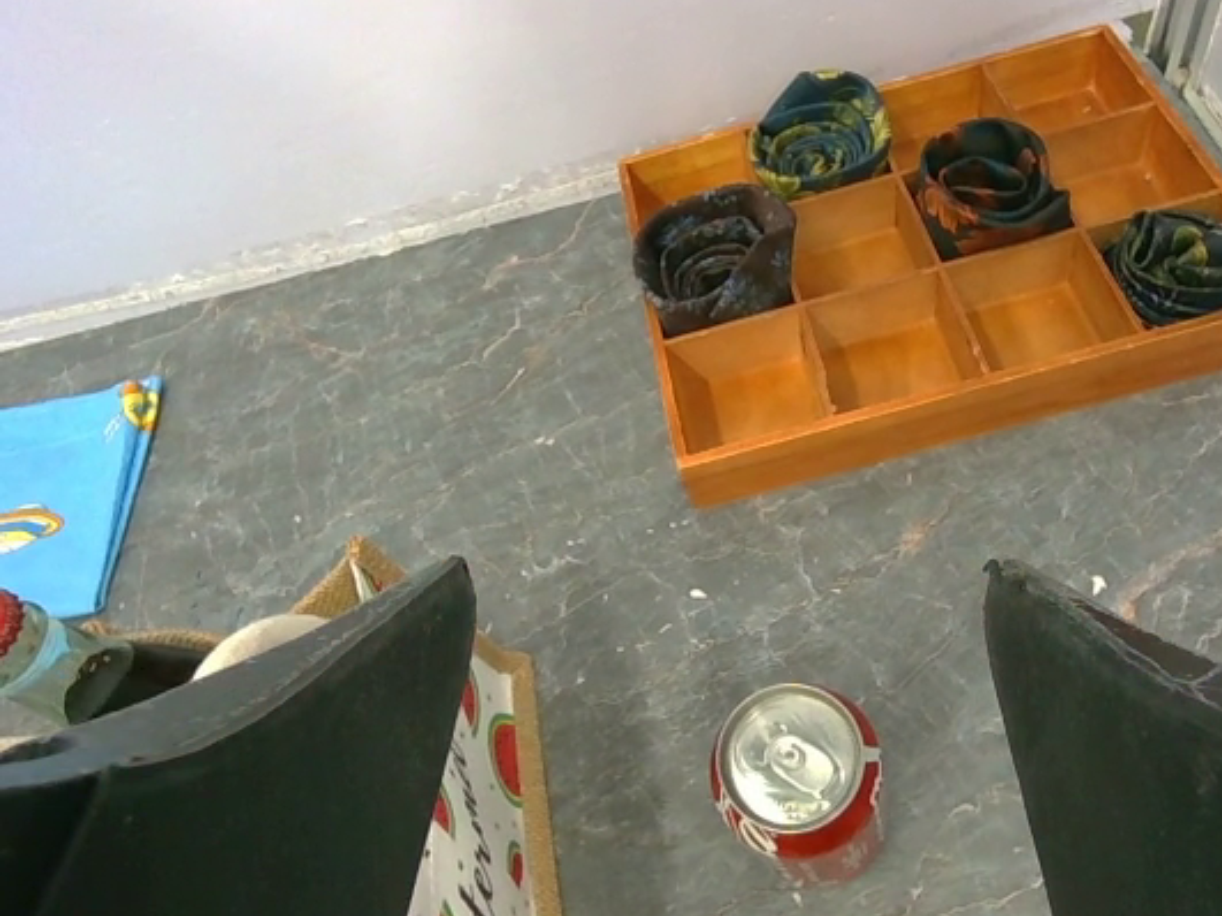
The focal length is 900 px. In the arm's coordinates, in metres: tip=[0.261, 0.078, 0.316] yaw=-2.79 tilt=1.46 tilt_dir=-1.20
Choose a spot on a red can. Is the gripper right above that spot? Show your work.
Red can: at (795, 760)
Spot straight below the gripper: (839, 835)
Offset right in the picture ≈ -0.014 m
Offset up in the picture ≈ 0.024 m
Picture right, in the arm's axes = (cos(yaw), sin(yaw)) = (cos(-2.79), sin(-2.79)) = (-0.939, -0.344)
Picture up, in the arm's axes = (-sin(yaw), cos(yaw)) = (0.344, -0.939)
Move = offset right × picture right + offset up × picture up = -0.014 × (-0.939, -0.344) + 0.024 × (0.344, -0.939) = (0.021, -0.018) m
Target = tip + move = (0.261, 0.078) + (0.021, -0.018) = (0.282, 0.060) m
Length of the move = √(0.021² + (-0.018)²) = 0.028 m
Lined up (within 0.02 m)? 0.028 ≥ 0.02, so no
